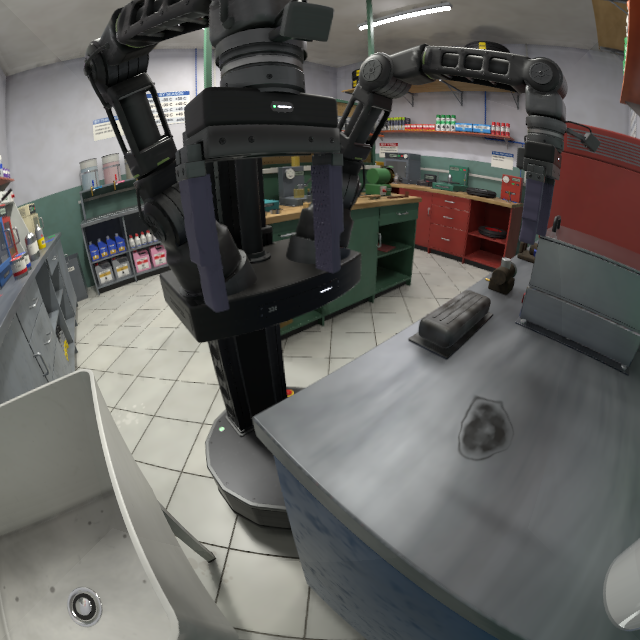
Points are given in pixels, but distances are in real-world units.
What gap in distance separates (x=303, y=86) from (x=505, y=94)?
4231 millimetres

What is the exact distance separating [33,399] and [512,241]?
4064mm

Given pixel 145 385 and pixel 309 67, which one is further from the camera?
pixel 309 67

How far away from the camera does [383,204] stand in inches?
84.13

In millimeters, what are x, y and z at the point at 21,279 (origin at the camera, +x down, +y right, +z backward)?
(-198, -1458, -990)

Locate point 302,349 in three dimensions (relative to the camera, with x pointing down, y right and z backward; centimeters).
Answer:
(19.2, -11.4, -199.8)

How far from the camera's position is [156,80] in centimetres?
268.1

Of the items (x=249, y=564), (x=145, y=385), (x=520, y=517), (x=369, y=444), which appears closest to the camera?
(x=520, y=517)

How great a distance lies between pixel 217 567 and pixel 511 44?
5.219 m

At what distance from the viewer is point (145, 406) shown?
4.935ft

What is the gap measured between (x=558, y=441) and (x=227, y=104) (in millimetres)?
490

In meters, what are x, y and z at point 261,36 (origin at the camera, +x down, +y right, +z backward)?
(-0.185, -0.038, -0.138)

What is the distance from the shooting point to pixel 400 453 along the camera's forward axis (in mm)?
316

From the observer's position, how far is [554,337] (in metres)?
0.496

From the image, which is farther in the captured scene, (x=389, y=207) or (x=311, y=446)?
(x=389, y=207)

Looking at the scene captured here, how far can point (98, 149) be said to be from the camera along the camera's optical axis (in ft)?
8.638

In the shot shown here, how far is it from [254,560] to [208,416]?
0.801 metres

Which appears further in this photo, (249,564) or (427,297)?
(427,297)

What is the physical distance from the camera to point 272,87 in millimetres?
163

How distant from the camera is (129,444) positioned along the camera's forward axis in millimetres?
1259

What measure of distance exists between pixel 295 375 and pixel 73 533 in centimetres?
143.0

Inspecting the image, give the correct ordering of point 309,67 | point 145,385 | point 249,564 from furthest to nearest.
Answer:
point 309,67 > point 145,385 > point 249,564

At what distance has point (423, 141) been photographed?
3.763 m
